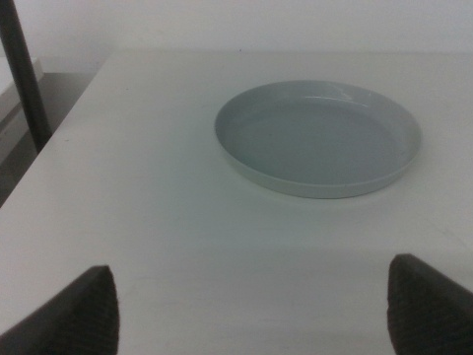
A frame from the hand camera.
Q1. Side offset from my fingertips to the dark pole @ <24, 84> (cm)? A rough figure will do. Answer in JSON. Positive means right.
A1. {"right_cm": -20}

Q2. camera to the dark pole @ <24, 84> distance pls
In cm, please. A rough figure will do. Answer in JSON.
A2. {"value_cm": 41}

